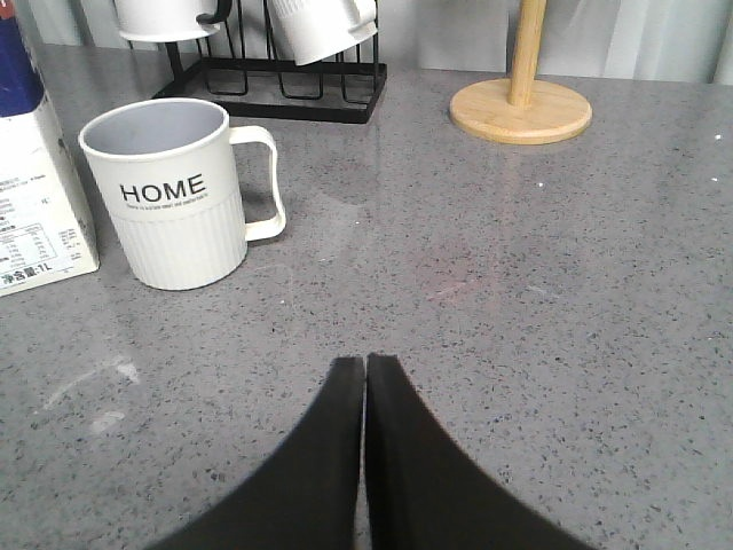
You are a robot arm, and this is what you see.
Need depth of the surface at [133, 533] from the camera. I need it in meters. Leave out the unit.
0.239
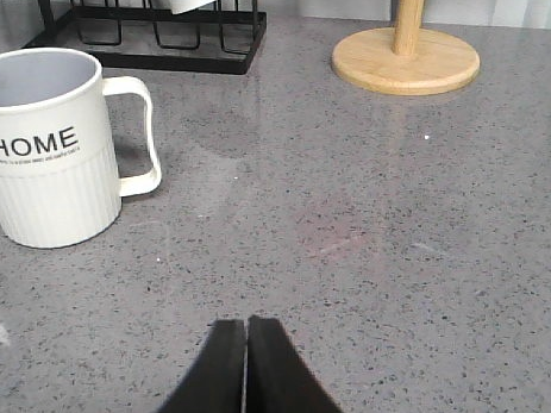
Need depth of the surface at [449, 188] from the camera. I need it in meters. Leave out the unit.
0.405
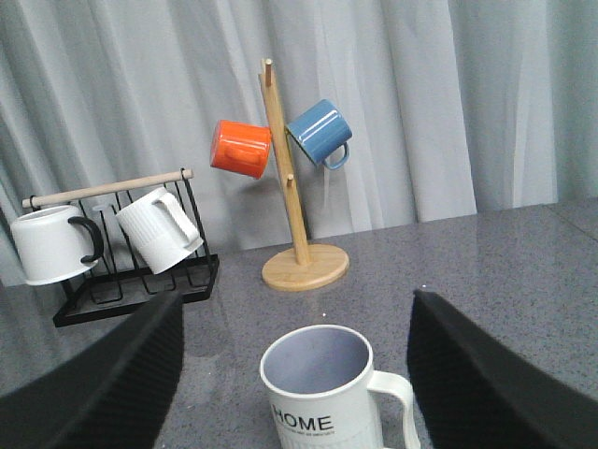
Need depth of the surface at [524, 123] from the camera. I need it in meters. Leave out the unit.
0.710
